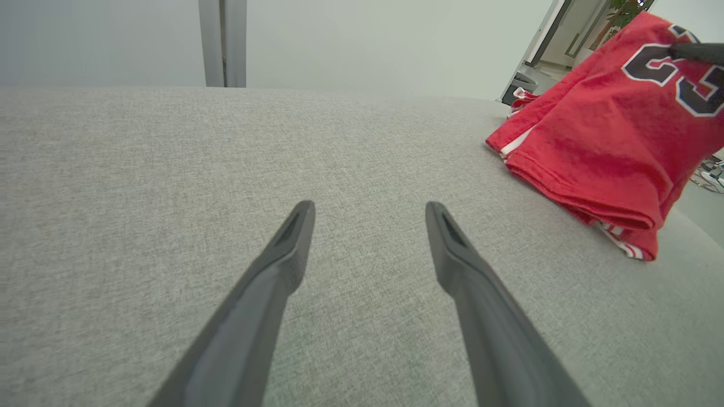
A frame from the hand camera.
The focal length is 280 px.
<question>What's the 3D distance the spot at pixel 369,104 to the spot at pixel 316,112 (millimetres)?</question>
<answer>87</answer>
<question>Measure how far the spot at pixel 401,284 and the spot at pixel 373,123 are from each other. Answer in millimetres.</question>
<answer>188</answer>
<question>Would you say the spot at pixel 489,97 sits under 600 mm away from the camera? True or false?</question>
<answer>false</answer>
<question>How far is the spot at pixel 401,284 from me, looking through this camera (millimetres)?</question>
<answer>153</answer>
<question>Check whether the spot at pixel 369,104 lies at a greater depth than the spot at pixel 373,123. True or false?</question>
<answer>true</answer>
